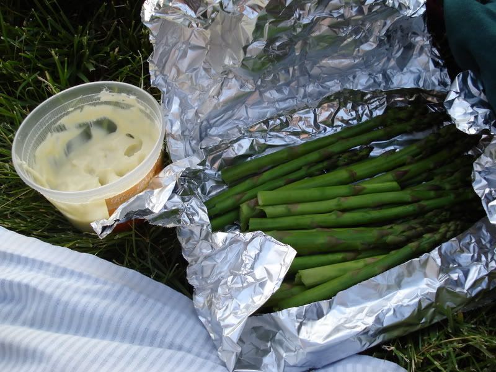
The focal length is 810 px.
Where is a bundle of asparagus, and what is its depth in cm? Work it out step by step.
Position in the image: (354, 201)
Opposite edges: (212, 229), (471, 167)
Apparent size = sqrt((471 - 212)^2 + (229 - 167)^2) = 266 px
Physical size: about 19.4 cm
Depth = focal length * physical size / apparent size = 810 * 19.4 / 266 = 59.1 cm
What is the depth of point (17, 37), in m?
0.712
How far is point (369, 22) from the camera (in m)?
0.613
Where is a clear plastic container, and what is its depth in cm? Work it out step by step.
Position in the image: (105, 193)
Opposite edges: (48, 199), (136, 87)
Apparent size = sqrt((136 - 48)^2 + (199 - 87)^2) = 142 px
Physical size: about 10.9 cm
Depth = focal length * physical size / apparent size = 810 * 10.9 / 142 = 62.2 cm
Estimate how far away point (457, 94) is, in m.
0.573
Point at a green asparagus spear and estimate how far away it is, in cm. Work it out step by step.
Position in the image: (326, 154)
Opposite edges: (205, 203), (439, 115)
Apparent size = sqrt((439 - 205)^2 + (203 - 115)^2) = 250 px
Physical size: about 19.0 cm
Depth = focal length * physical size / apparent size = 810 * 19.0 / 250 = 61.6 cm
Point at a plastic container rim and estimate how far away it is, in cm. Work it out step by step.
Position in the image: (103, 188)
Opposite edges: (24, 182), (160, 116)
Apparent size = sqrt((160 - 24)^2 + (182 - 116)^2) = 151 px
Physical size: about 10.9 cm
Depth = focal length * physical size / apparent size = 810 * 10.9 / 151 = 58.5 cm
